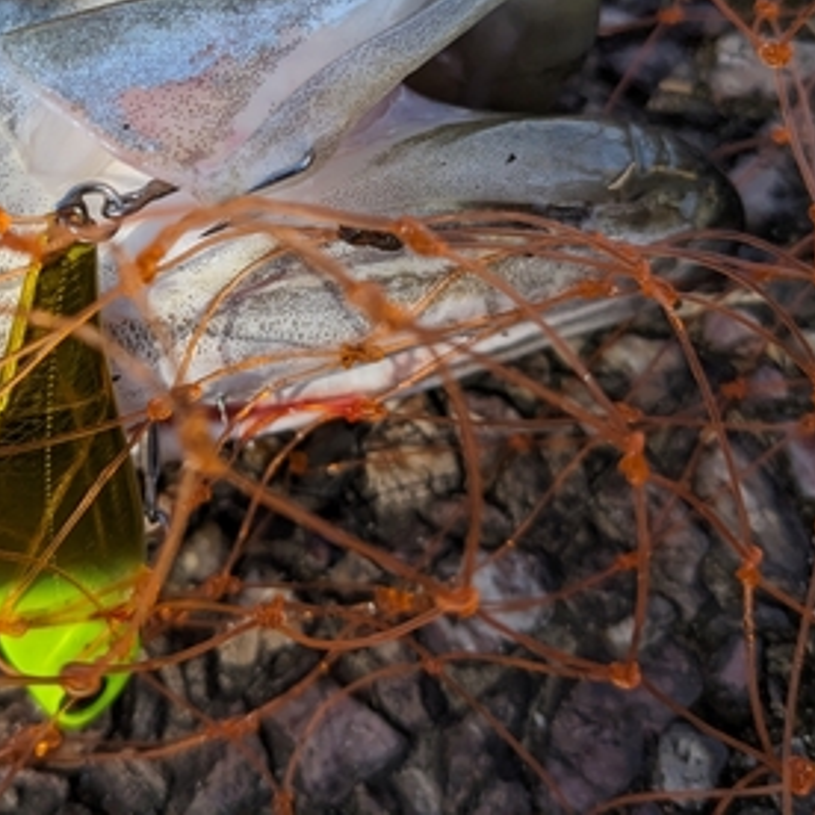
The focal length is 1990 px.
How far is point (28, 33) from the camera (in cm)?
22.9
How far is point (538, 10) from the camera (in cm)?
25.6
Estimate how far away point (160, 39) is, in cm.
22.7
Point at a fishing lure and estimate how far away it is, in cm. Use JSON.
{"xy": [57, 497], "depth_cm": 24.9}
